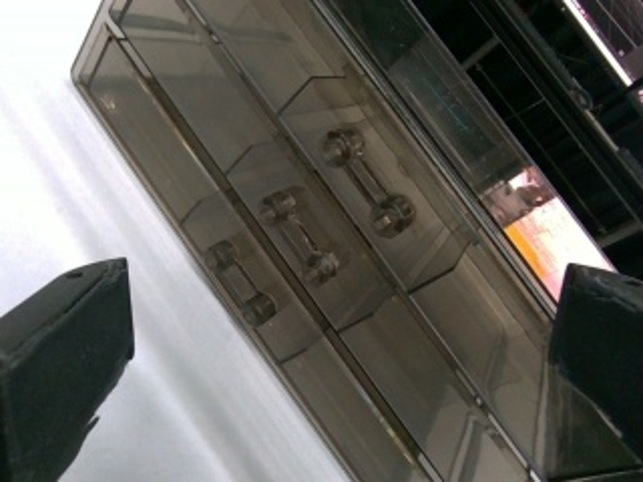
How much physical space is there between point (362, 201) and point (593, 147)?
1306 millimetres

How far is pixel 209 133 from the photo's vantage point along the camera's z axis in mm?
156

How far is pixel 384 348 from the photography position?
153 millimetres

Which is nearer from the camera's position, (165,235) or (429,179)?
(429,179)

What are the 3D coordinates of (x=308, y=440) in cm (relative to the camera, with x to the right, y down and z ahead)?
(-0.5, 7.9, 17.2)

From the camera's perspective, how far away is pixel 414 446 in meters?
0.158

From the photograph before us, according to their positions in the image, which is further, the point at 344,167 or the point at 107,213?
the point at 107,213

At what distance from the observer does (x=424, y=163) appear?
13.0 cm

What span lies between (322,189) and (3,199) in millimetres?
106

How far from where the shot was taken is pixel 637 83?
51.54 inches

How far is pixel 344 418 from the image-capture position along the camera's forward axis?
168 mm

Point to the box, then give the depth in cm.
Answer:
[292, 229], 15.0 cm

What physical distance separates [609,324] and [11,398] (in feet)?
0.294

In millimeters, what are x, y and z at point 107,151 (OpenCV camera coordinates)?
(-89, -37, 176)

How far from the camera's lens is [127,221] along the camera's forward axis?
16.6 cm

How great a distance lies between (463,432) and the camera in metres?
0.149

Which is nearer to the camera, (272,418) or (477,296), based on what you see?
(477,296)

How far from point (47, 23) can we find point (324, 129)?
0.485ft
